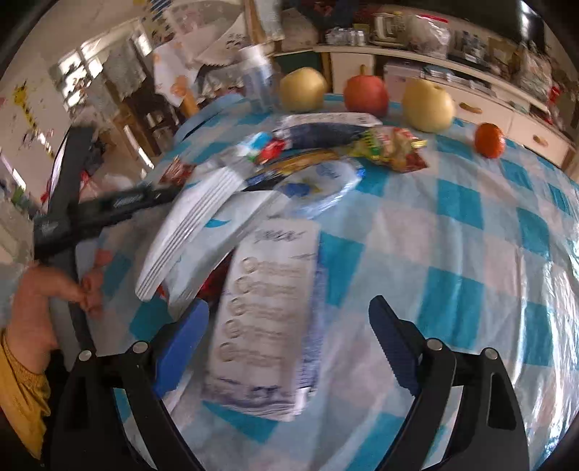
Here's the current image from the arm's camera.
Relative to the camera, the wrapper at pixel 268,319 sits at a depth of 5 in.
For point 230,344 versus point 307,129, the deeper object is point 307,129.
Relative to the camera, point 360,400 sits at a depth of 4 in.
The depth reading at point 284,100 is 13 in.
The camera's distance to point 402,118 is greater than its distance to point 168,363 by 9 in.
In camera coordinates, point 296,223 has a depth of 6 in.
